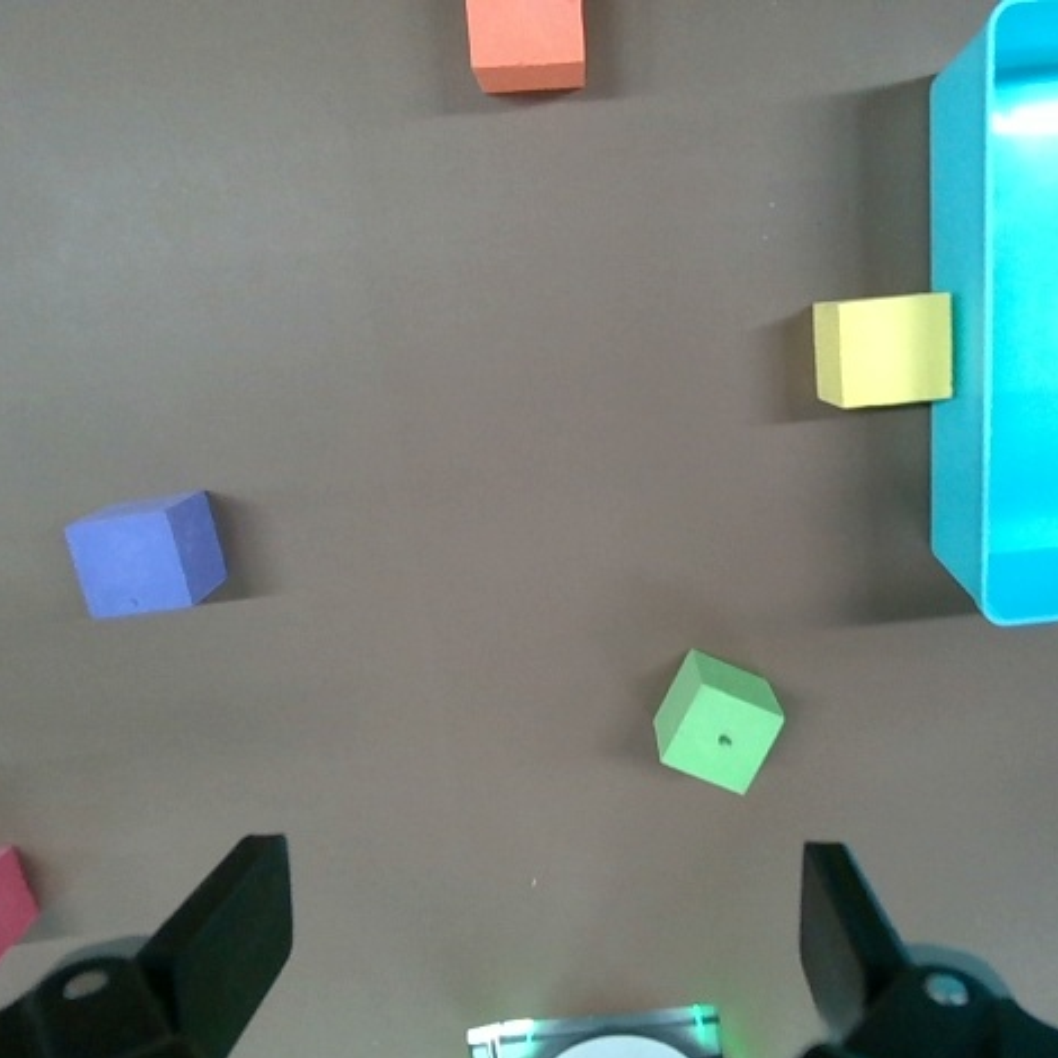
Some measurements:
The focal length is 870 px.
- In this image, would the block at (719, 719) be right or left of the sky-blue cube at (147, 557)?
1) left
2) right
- 2) right
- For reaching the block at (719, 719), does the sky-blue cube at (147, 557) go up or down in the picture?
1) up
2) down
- 2) down
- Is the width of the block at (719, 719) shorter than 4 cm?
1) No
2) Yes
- 1) No
